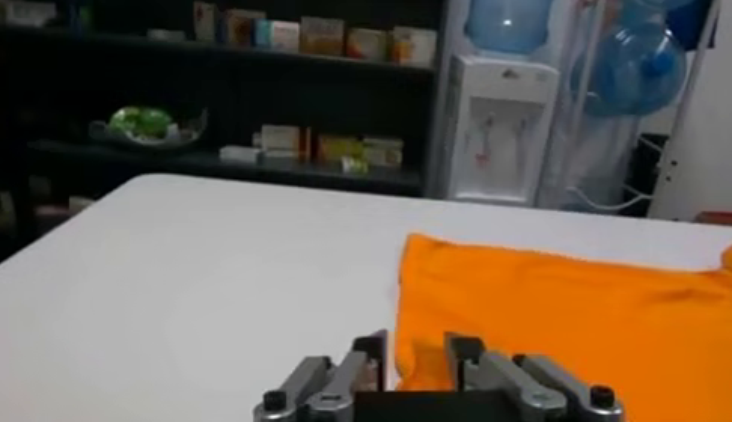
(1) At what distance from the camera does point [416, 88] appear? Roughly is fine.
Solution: Roughly 1.8 m.
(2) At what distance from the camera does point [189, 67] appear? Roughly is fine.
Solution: Roughly 1.9 m.
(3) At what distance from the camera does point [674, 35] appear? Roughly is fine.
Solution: Roughly 1.5 m.
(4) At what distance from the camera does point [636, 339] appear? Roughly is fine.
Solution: Roughly 0.4 m.
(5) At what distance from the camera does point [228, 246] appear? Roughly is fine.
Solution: Roughly 0.5 m.
